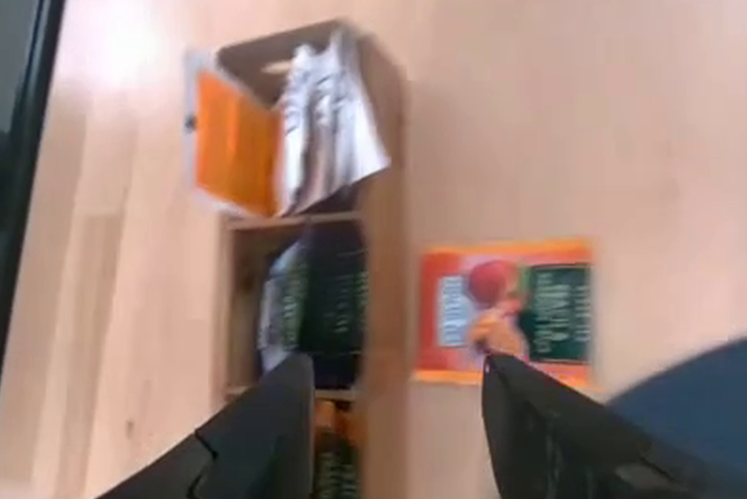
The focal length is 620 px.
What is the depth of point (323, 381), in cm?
25.8
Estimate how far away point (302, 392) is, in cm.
9.5
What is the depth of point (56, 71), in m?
0.443
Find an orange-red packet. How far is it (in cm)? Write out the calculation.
Pixel: (507, 295)
Edges: (419, 313), (591, 313)
Span in the image = 591 - 419 = 172 px
Real span ≈ 7.6 cm
Distance = focal length · real span / span in the image = 620 · 7.6 / 172 = 27.4 cm
